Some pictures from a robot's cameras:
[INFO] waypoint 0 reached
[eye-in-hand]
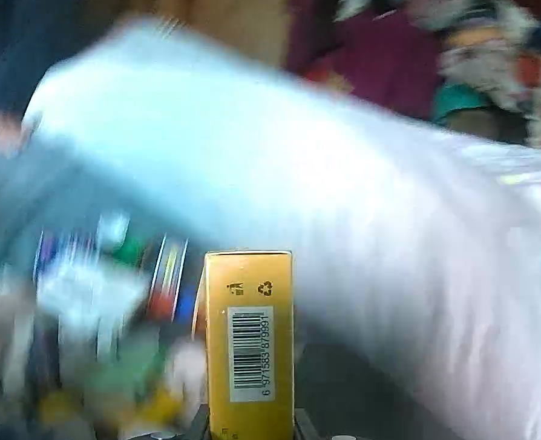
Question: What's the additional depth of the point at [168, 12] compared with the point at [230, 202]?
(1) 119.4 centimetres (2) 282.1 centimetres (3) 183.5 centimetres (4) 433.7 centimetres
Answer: 1

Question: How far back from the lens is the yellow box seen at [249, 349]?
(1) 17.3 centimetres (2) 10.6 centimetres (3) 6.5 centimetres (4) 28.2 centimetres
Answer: 2

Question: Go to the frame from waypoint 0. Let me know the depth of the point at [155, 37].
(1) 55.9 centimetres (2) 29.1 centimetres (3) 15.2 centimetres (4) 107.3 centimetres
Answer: 4

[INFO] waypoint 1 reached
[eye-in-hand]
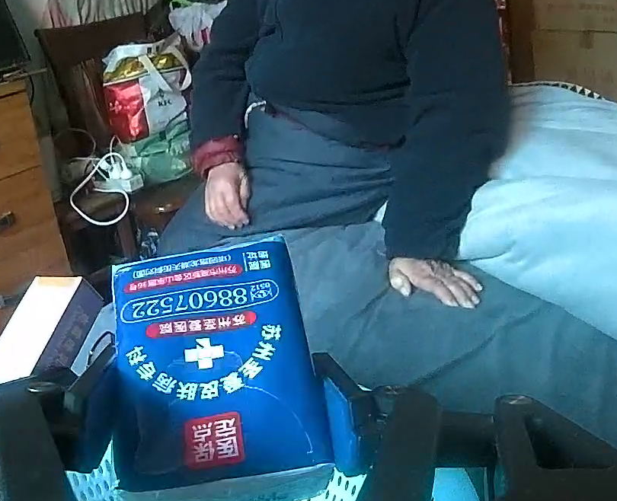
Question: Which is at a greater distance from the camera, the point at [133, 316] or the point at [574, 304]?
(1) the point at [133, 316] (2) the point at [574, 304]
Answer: 2

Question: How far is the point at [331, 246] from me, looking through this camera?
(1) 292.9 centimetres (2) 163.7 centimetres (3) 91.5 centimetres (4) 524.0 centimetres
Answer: 3

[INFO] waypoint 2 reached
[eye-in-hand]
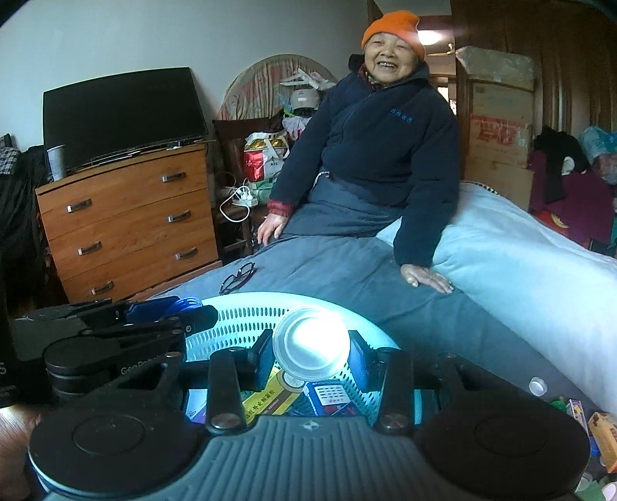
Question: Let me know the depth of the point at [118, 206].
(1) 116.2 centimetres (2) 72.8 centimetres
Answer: 1

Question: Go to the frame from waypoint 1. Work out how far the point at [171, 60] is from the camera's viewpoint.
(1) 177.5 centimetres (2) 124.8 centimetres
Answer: 1

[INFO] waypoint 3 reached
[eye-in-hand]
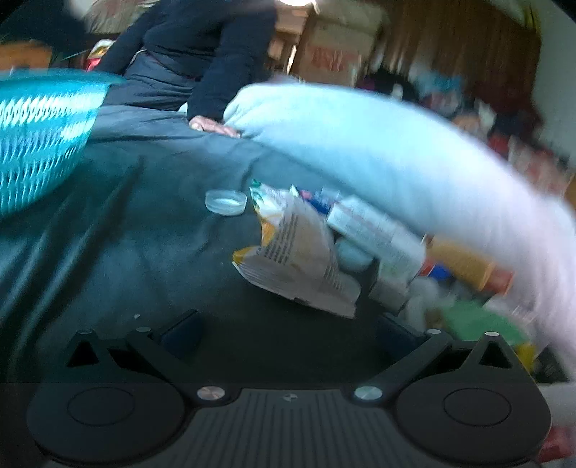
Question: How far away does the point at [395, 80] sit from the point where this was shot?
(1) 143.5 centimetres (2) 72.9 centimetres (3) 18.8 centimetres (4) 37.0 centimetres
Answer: 1

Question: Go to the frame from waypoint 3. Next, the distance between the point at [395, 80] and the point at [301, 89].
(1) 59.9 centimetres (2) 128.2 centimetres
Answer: 2

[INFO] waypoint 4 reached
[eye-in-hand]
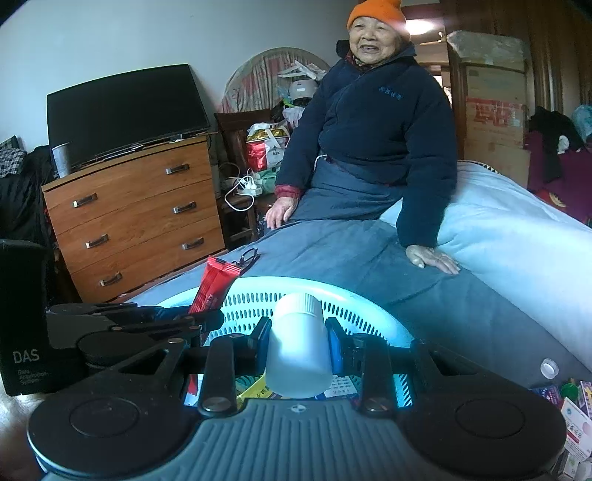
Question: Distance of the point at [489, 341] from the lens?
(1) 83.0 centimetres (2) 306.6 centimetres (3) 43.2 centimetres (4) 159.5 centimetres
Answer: 3

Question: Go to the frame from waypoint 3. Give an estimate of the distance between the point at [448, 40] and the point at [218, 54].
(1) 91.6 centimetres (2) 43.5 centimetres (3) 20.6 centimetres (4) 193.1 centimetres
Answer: 4

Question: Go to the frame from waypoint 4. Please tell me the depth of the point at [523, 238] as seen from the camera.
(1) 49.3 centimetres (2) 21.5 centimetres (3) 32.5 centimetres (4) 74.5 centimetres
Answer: 1

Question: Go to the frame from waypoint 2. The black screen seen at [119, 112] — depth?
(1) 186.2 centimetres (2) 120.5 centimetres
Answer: 2

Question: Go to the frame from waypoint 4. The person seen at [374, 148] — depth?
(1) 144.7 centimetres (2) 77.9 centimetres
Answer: 2

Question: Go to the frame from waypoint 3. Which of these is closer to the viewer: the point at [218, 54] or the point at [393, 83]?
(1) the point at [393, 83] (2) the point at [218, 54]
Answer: 2

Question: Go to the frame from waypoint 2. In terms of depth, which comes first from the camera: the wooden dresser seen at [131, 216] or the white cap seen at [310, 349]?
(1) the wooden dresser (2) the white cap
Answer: 2

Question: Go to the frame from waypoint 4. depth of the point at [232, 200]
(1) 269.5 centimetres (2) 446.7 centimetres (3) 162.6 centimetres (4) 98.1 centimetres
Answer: 3

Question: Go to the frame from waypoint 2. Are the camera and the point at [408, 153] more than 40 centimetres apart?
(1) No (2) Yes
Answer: 2

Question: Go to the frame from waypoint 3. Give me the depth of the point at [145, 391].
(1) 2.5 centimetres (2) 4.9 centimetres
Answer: 2

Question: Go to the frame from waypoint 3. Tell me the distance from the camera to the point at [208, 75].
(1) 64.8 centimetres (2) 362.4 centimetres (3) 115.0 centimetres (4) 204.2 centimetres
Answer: 1

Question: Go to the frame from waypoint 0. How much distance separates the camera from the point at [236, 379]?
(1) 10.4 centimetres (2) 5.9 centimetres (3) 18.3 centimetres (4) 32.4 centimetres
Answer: 1

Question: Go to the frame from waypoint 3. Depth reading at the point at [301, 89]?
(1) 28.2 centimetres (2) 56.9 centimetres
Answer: 2

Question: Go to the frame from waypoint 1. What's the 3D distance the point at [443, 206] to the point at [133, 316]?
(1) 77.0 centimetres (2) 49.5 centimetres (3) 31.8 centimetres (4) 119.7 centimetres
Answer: 1

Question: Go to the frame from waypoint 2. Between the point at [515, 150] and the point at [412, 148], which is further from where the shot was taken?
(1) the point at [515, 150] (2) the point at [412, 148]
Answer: 1

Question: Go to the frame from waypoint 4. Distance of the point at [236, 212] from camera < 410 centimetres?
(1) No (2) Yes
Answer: 2

